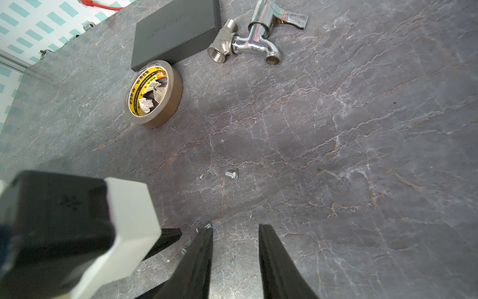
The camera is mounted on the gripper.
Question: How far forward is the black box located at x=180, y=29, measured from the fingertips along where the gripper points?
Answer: I'd say 24.6 cm.

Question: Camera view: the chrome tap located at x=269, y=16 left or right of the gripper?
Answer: Right, no doubt.

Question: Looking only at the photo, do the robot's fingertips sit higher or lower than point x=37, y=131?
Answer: The robot's fingertips are lower in the photo.

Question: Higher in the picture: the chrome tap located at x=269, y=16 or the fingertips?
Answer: The chrome tap located at x=269, y=16 is higher in the picture.

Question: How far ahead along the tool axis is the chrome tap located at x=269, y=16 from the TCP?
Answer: That'd be 18.8 cm.

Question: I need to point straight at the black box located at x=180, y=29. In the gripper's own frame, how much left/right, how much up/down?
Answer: In the end effector's frame, pointing the fingers straight at the black box located at x=180, y=29 calls for a shift of 8.9 cm to the left and 12.1 cm up.

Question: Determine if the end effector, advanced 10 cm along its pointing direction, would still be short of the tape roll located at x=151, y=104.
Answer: yes

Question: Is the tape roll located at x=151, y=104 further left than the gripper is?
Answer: yes

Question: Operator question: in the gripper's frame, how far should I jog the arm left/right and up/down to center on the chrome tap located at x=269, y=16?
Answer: It's 4.0 cm to the right and 12.8 cm up in the gripper's frame.

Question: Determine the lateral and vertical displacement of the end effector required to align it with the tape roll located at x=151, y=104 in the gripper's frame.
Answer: To line the gripper up with the tape roll located at x=151, y=104 in its own frame, it should move 13.4 cm to the left and 2.2 cm up.

